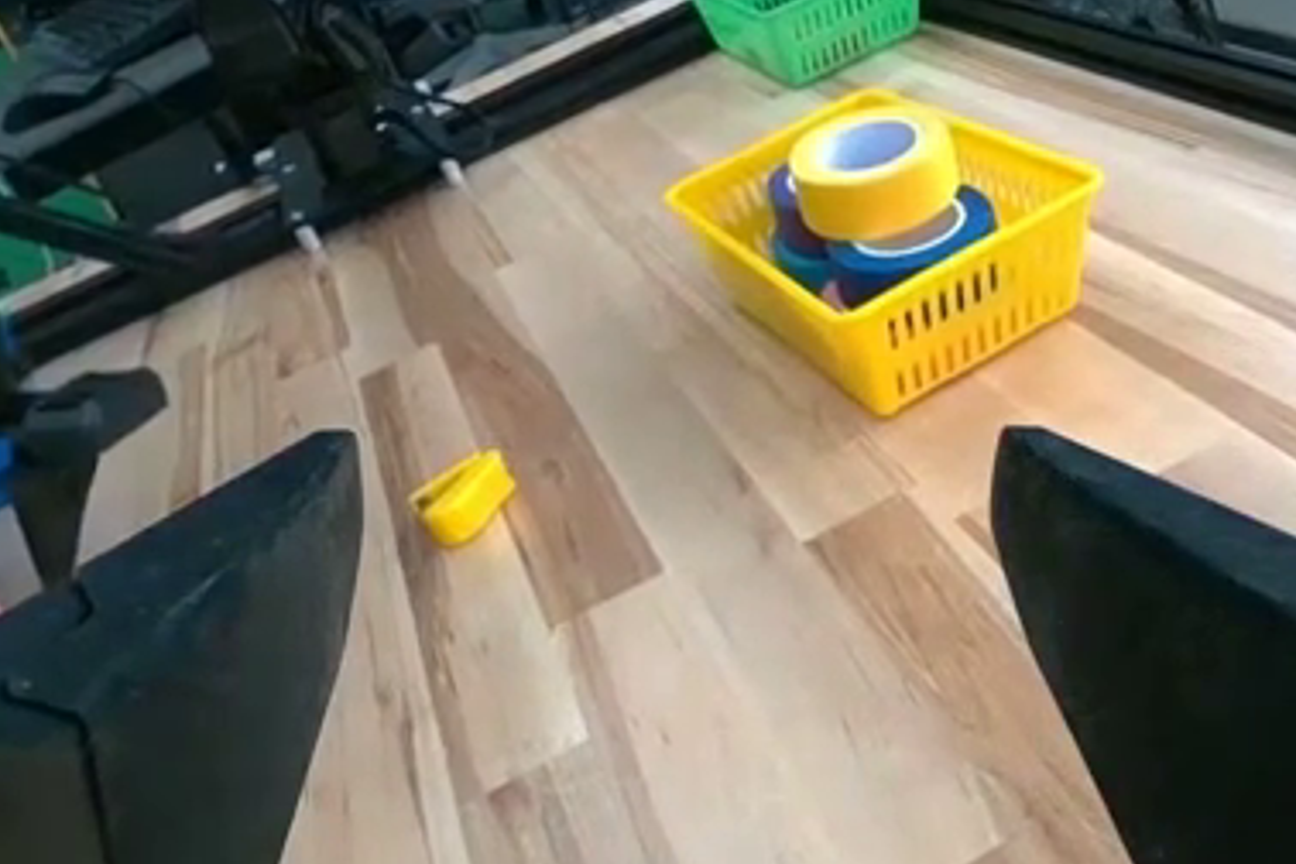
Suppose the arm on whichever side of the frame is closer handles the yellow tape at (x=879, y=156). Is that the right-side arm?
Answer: Yes
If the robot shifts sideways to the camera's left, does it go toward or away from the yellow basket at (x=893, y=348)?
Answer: Away from
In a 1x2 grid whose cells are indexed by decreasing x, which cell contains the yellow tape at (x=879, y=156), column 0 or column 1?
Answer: Column 0
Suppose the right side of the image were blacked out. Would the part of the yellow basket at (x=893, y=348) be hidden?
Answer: Yes
